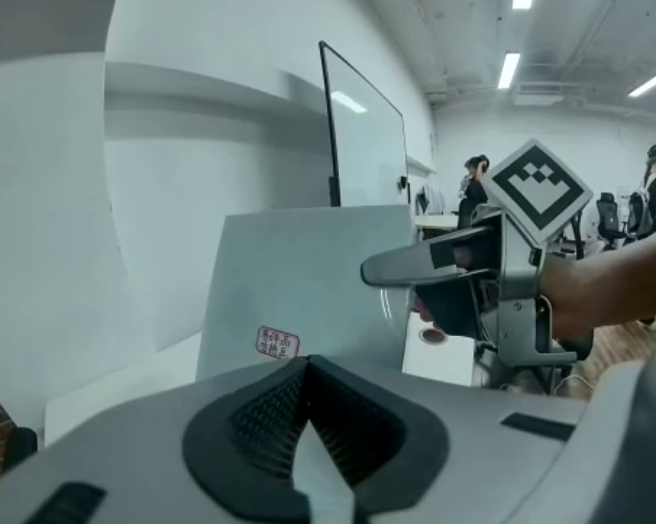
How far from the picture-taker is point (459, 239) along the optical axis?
15.2 centimetres

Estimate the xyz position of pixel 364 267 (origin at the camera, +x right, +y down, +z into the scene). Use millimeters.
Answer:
(32, 5, 194)

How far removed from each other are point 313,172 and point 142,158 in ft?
2.754

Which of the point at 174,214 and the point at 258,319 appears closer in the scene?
the point at 258,319

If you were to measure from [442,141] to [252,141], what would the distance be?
4664 mm

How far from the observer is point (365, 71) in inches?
52.86

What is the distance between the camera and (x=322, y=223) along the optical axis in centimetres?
22.5

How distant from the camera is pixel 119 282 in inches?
13.57

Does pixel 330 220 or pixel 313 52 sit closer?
pixel 330 220

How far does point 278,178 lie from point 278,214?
784mm

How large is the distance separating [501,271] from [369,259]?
10.1 cm

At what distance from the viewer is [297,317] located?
21.0 cm

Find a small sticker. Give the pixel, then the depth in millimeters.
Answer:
(277, 342), 211 millimeters

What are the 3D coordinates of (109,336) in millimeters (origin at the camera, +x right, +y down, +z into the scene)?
(-469, 171, 327)

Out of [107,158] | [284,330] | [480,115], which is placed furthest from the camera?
[480,115]

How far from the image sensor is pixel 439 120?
3925 millimetres

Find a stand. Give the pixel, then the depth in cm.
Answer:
(362, 142), 97.0 cm

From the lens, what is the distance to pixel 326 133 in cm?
119.6

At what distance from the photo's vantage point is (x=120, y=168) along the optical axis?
0.420 metres
